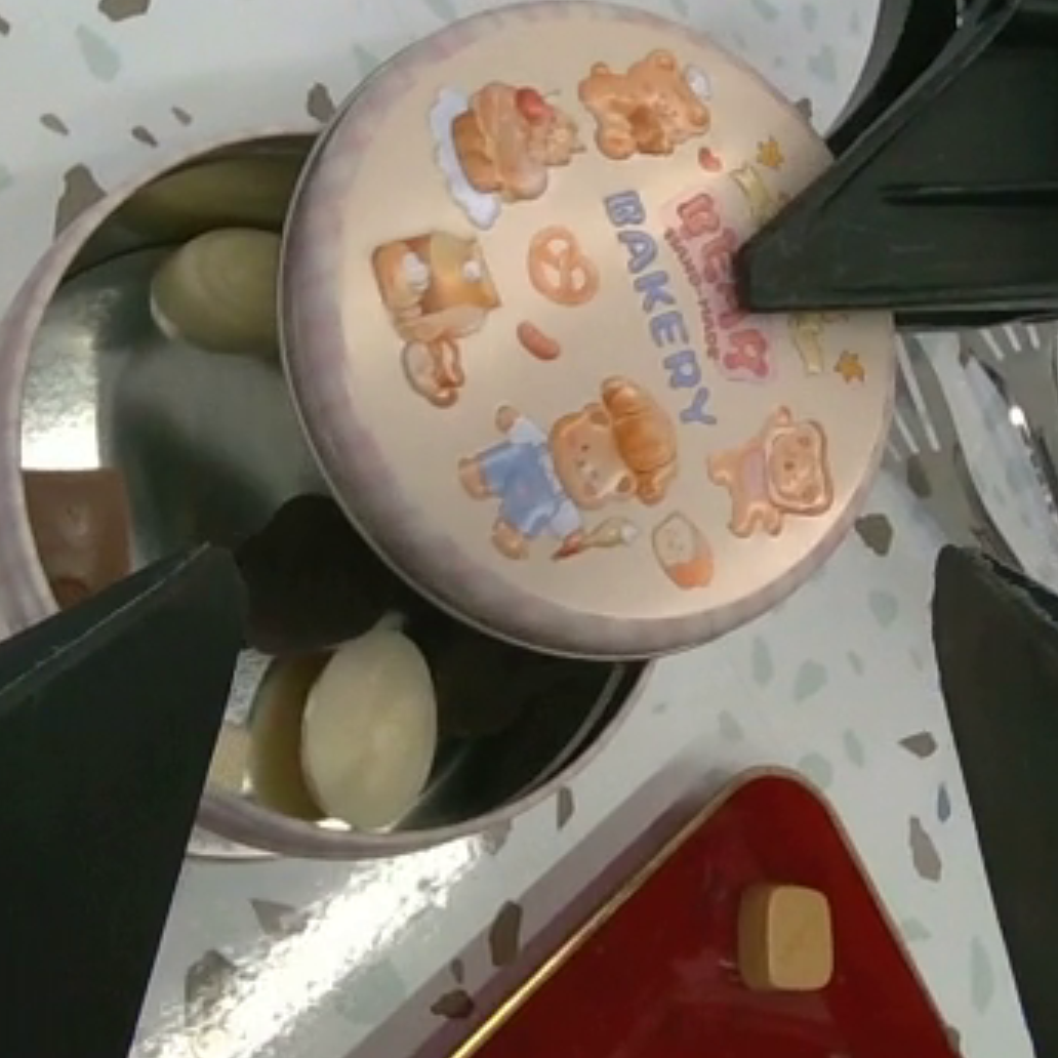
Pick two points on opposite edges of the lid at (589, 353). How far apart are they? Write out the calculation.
True size ≈ 12.5 cm
Edge pixels: (466, 24), (697, 640)
Size in pixels = √((697 - 466)² + (640 - 24)²) = 658 px
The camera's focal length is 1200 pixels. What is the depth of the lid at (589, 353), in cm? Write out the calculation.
Depth = focal length · true size / size in pixels = 1200 · 12.5 / 658 = 22.8 cm
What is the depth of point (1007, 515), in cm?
46.2
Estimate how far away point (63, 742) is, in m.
0.101
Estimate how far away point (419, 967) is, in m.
0.257
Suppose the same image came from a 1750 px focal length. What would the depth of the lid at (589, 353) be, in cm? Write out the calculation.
Depth = focal length · true size / size in pixels = 1750 · 12.5 / 658 = 33.2 cm
